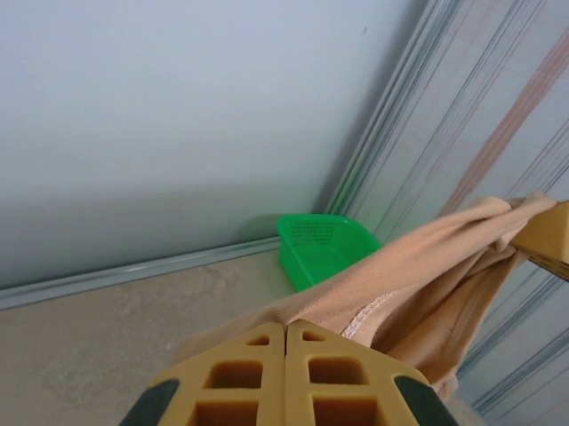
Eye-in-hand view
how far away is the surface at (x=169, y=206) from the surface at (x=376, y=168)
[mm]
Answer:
509 mm.
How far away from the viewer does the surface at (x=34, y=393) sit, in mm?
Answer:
466 mm.
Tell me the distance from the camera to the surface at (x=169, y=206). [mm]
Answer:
732 mm.
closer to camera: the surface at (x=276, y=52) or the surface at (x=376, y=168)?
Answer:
The surface at (x=276, y=52).
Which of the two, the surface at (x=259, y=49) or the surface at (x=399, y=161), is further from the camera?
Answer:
The surface at (x=399, y=161).
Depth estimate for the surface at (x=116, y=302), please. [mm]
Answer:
619 mm.
